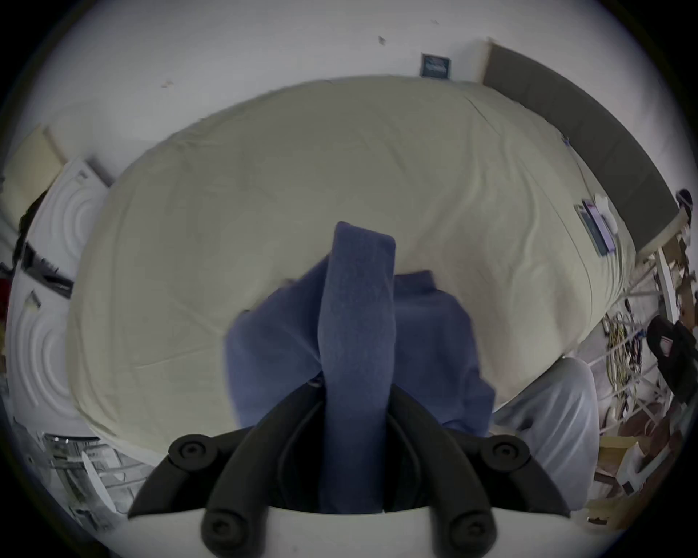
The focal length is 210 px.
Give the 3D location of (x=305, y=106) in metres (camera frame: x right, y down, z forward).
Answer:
(-0.097, -0.384, 0.345)

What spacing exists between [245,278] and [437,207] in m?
0.256

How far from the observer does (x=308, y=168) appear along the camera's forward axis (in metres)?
0.262

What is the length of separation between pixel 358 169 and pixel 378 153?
0.168 ft

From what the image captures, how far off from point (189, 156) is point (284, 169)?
0.287m

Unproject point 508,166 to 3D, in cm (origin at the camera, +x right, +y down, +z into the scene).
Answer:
(29.8, -21.1, 27.2)

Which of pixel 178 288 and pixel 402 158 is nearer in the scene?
pixel 178 288

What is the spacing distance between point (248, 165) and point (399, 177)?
234 mm

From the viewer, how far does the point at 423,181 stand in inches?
9.88

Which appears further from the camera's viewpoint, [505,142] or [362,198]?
[505,142]

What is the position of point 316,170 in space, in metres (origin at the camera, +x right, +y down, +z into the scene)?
(-0.045, -0.151, 0.259)

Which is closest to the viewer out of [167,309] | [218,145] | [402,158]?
[167,309]

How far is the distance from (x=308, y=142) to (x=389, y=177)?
15.1cm

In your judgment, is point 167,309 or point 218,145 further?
point 218,145

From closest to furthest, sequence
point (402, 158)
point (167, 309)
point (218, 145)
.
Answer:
1. point (167, 309)
2. point (402, 158)
3. point (218, 145)

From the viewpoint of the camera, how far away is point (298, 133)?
0.299m

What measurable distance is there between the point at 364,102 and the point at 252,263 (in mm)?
416

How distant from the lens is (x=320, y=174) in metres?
0.256

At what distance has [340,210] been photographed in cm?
23.5

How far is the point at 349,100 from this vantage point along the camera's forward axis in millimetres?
349

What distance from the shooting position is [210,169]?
0.280 m

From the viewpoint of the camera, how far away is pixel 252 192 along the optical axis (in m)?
0.251

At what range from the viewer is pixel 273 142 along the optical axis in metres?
0.292
